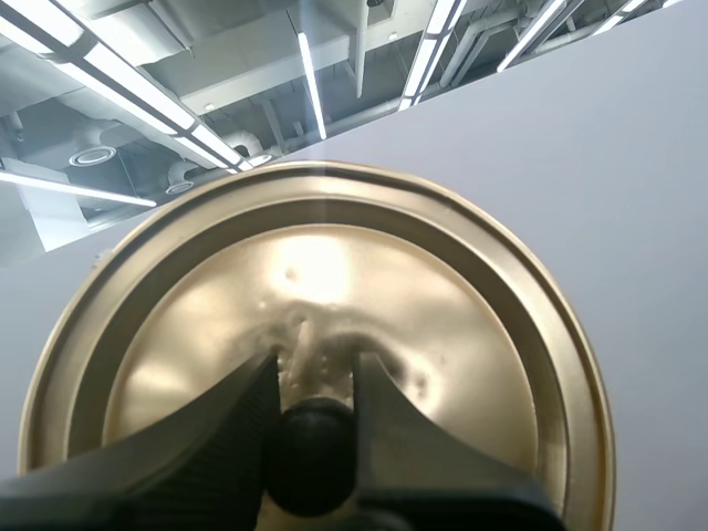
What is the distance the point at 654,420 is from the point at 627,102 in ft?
0.77

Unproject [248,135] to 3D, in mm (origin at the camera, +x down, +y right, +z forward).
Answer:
(-893, -785, 2970)

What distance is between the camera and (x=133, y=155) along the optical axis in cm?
274.9

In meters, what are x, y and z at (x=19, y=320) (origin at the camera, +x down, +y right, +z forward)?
(0.038, -0.233, 0.290)

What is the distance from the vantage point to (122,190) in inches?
110.47

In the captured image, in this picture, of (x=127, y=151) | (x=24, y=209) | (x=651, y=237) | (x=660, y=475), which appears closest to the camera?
(x=660, y=475)

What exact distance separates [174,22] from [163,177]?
1.18 meters

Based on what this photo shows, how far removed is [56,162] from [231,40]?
1298 mm

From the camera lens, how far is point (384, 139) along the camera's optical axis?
1.092 ft

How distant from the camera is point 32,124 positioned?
2200mm

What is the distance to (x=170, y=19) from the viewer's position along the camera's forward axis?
73.38 inches

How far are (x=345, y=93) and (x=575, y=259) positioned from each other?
305.3 centimetres

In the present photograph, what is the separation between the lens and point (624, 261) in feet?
0.97

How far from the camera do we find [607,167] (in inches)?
12.47

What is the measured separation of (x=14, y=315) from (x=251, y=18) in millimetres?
2142

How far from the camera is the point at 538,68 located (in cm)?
34.8

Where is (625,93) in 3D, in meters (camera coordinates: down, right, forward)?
(-0.135, 0.207, 0.335)

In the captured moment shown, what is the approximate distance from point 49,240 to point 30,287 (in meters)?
2.42

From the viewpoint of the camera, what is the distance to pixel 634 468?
9.99 inches

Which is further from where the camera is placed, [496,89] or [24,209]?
[24,209]

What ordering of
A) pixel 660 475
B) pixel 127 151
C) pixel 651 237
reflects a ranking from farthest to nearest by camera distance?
pixel 127 151, pixel 651 237, pixel 660 475

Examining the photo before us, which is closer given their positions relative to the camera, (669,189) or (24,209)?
(669,189)

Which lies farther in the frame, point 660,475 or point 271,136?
point 271,136
